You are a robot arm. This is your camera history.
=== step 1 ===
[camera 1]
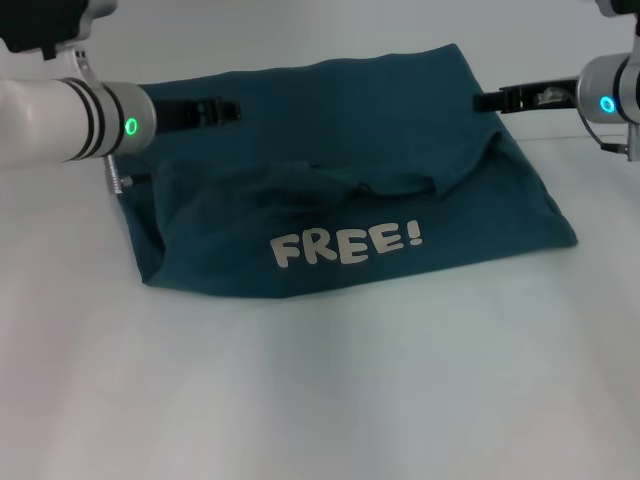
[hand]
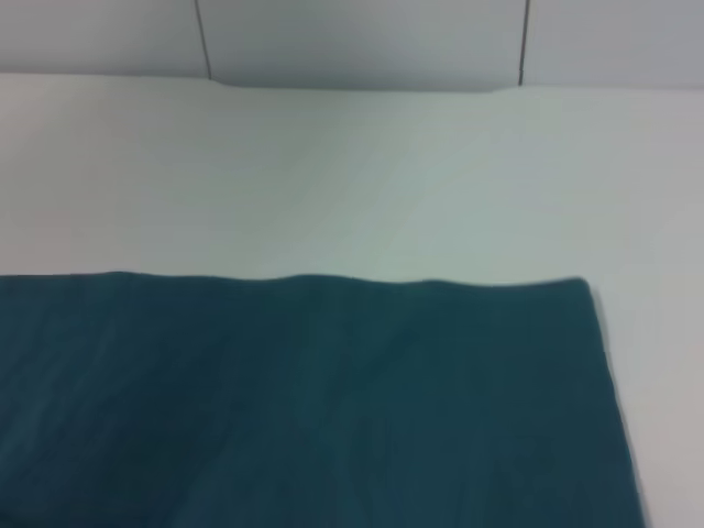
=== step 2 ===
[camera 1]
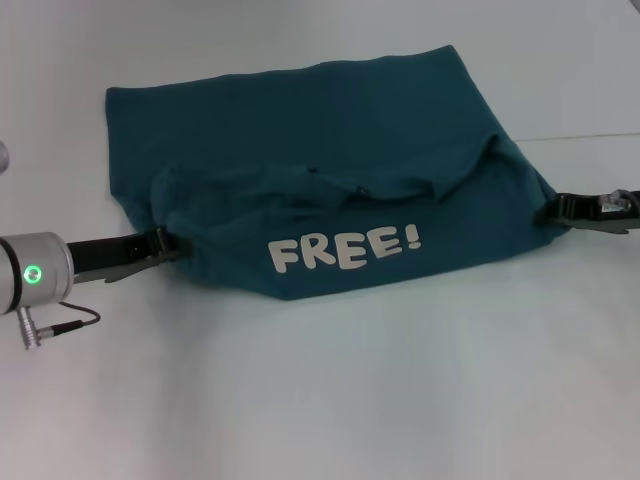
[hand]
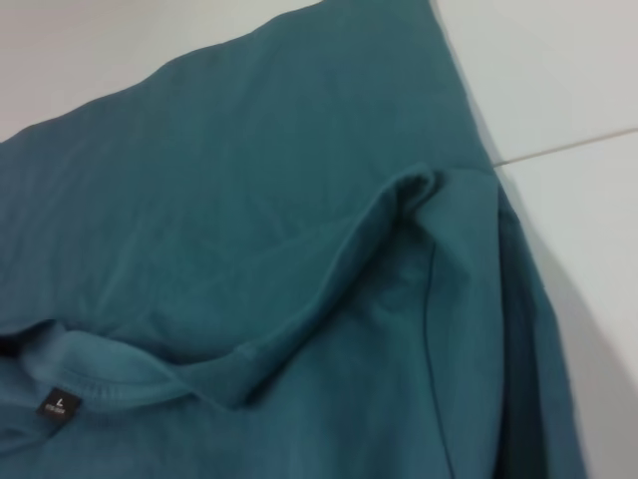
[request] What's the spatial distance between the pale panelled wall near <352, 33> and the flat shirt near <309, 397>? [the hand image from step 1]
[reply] 51.0 cm.
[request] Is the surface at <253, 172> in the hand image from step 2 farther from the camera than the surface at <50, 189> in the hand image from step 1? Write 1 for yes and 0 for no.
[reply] 0
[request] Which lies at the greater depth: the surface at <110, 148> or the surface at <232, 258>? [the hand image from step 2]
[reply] The surface at <110, 148>.
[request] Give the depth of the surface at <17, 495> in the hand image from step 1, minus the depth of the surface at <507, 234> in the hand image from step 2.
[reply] 8.6 cm.
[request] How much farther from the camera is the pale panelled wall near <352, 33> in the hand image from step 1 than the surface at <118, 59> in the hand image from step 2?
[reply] 22.1 cm.
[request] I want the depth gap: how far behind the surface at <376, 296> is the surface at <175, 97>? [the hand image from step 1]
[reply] 34.3 cm.
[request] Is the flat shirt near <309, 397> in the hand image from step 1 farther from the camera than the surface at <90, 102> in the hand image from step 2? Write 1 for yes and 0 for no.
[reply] 0
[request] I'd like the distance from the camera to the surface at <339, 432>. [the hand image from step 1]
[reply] 38.4 cm.
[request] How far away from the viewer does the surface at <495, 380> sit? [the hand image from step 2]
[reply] 23.8 cm.
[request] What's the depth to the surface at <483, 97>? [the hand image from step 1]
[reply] 75.9 cm.
